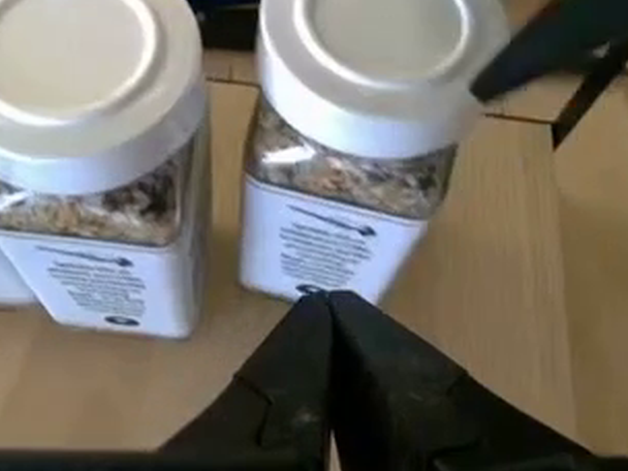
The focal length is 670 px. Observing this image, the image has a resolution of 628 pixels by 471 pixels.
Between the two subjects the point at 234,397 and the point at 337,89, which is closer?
the point at 234,397

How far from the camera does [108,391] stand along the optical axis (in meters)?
0.184

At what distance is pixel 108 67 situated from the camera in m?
0.106

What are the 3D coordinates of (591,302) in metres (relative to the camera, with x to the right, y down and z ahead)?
(0.106, 0.025, 0.265)

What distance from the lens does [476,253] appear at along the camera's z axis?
217 mm

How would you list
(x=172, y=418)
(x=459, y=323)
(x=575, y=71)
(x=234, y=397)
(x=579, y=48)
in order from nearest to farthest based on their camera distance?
(x=234, y=397)
(x=579, y=48)
(x=172, y=418)
(x=459, y=323)
(x=575, y=71)

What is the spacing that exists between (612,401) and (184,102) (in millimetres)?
207

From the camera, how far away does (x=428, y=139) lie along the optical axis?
0.118 m

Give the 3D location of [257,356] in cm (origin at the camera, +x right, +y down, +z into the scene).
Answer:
(-0.7, 1.4, 8.0)

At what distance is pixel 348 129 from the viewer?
0.114 metres

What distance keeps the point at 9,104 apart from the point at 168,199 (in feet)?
0.112

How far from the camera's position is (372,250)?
0.153 m

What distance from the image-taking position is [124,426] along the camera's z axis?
0.596 ft

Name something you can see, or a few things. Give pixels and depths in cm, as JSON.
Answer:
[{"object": "light-wood shelf", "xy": [509, 312], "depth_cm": 21.1}]

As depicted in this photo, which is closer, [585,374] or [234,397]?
[234,397]

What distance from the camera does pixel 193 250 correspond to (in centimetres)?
15.1

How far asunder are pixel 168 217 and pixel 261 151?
0.022m

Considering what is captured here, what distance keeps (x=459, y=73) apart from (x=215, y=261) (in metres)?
0.109
